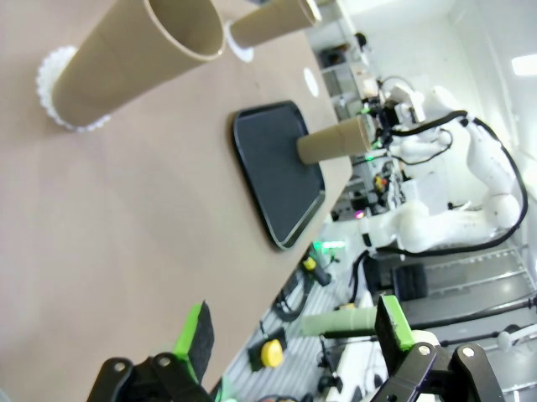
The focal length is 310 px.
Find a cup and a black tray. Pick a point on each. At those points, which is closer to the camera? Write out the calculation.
Cup: at (146, 42), depth ~ 16.3 cm
Black tray: at (286, 186), depth ~ 61.6 cm
Compare the depths: 16.3 < 61.6
Closer to the camera: cup
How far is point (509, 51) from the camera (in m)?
2.450
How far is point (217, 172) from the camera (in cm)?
43.6
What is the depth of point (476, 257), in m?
3.709
